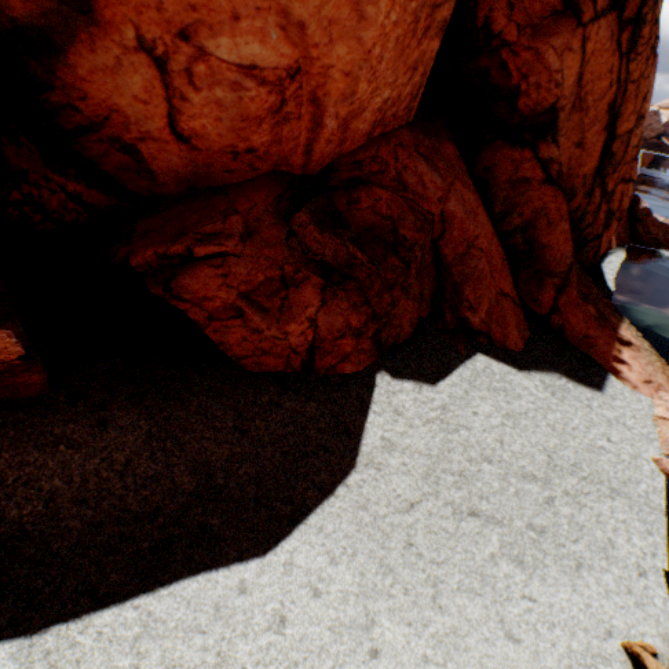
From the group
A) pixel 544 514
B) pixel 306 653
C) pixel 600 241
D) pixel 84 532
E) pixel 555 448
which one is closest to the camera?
pixel 306 653

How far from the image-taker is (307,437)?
9.43 meters

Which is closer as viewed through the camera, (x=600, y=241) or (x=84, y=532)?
(x=84, y=532)

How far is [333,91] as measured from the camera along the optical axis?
39.4 feet

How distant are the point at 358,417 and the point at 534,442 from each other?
497 centimetres

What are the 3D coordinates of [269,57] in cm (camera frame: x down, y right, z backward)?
(-728, -173, -1131)

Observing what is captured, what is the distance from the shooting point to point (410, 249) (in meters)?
12.0

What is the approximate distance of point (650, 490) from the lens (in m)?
12.6

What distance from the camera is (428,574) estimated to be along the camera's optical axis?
8230 mm

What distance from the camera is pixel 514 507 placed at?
394 inches

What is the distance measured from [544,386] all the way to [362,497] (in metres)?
7.59

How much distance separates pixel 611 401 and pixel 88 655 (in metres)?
15.5

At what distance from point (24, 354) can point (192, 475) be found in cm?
357

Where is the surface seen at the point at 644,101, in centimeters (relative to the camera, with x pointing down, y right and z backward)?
(-1134, 1501, -2185)

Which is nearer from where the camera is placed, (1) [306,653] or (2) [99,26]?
(1) [306,653]

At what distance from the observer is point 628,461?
13.1m

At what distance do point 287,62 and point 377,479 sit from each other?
1065cm

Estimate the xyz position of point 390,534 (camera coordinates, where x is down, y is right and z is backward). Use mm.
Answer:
(3813, 1044, -8559)

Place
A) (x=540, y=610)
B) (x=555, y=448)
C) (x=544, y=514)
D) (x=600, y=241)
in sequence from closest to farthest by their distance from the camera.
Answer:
(x=540, y=610), (x=544, y=514), (x=555, y=448), (x=600, y=241)

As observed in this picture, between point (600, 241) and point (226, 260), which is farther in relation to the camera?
point (600, 241)

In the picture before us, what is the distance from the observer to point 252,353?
9.89m

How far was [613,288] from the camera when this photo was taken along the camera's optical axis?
25127 mm

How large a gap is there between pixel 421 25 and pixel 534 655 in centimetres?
1520
